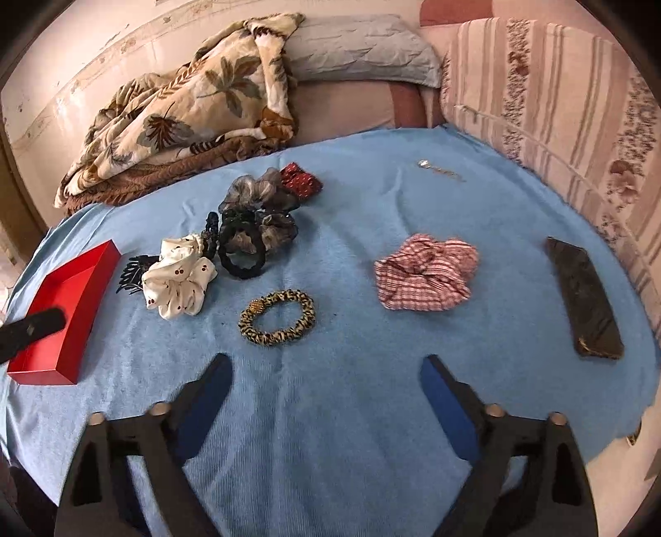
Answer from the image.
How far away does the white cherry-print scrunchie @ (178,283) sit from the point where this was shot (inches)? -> 7.9 in
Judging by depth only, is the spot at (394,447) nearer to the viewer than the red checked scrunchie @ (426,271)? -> Yep
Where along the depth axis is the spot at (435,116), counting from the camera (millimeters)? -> 525 mm
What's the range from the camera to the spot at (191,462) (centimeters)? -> 12.7 cm
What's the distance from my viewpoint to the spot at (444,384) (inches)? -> 3.2 in
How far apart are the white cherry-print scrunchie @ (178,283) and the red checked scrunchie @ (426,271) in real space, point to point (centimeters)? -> 21.1 cm
